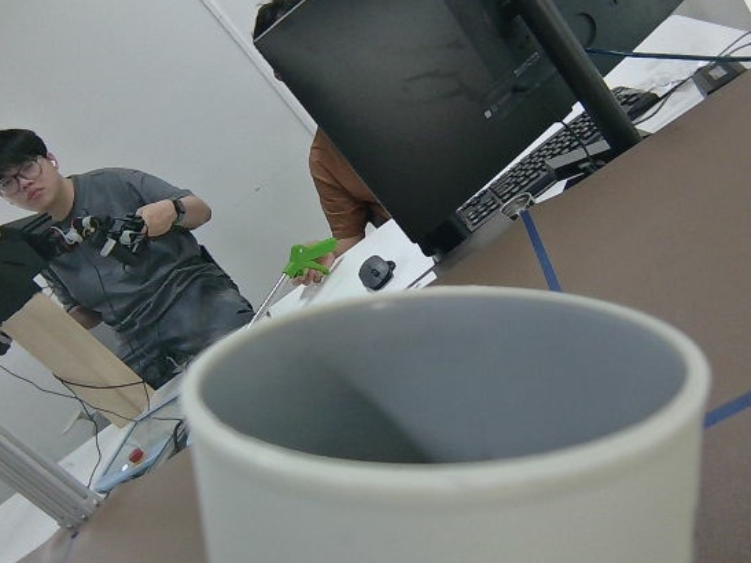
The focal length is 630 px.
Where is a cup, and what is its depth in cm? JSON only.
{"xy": [440, 441], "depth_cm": 14.5}
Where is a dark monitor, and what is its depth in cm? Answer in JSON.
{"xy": [409, 56], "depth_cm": 76.5}
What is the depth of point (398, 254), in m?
1.276
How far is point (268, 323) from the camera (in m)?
0.129
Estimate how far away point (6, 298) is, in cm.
153.1
